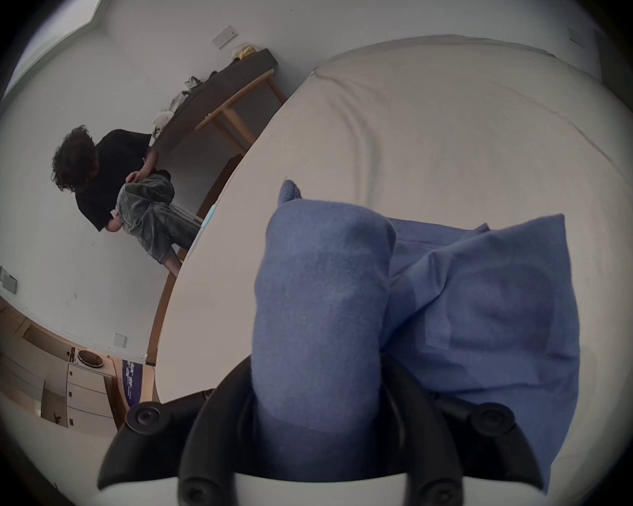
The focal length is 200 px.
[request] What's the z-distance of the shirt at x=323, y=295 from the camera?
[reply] around 6.8 cm
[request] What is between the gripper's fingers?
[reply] A piece of blue cloth
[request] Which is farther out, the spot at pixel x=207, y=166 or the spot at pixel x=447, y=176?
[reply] the spot at pixel x=207, y=166
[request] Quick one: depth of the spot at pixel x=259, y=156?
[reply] around 36.4 cm
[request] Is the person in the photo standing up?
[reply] No, they're sitting.
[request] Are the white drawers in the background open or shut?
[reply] Shut
